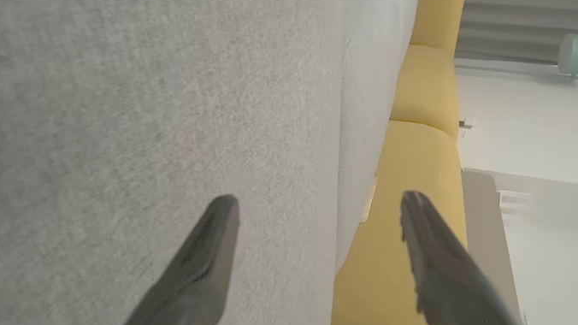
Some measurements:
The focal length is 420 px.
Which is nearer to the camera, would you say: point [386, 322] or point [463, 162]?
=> Point [386, 322].
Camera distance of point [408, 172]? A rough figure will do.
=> 1428mm.
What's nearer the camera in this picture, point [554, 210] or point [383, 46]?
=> Point [383, 46].
